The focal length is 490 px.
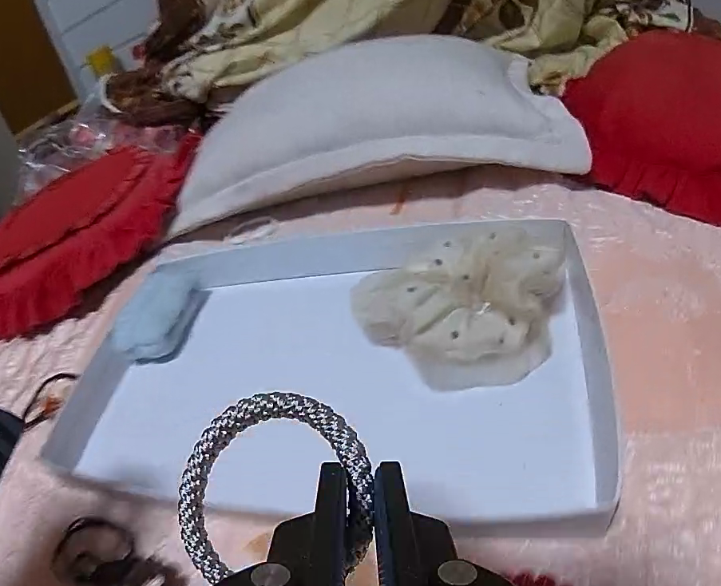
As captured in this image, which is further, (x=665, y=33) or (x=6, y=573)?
(x=665, y=33)

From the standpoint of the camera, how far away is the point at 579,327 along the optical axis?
0.904ft

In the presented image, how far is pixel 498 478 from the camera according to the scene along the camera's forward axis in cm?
21.9

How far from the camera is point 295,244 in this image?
0.376 metres

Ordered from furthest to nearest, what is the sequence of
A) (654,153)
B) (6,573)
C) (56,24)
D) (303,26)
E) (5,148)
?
(5,148) > (56,24) > (303,26) > (654,153) > (6,573)

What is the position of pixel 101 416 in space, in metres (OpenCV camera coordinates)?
(-0.195, 0.088, 0.324)

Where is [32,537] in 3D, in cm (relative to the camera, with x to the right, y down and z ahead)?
(-22.5, 15.9, 24.9)

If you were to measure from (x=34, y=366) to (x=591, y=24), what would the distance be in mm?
1047

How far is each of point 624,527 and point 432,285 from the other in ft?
0.561

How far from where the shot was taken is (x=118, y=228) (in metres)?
0.445

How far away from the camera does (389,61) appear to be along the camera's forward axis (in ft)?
1.479

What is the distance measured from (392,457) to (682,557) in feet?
0.508

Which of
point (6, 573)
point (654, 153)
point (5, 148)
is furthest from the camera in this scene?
point (5, 148)

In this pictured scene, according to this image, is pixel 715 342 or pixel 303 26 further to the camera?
pixel 303 26

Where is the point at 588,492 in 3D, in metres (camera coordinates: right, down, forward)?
(0.109, 0.091, 0.200)

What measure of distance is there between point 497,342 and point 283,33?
83.6cm

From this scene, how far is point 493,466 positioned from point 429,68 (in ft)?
1.177

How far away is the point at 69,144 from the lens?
931mm

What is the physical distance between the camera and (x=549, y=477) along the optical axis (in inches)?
8.36

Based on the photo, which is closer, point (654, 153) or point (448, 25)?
point (654, 153)

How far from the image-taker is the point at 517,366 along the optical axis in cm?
26.1

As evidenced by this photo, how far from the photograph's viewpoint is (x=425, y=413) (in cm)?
25.9

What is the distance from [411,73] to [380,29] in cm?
39.0
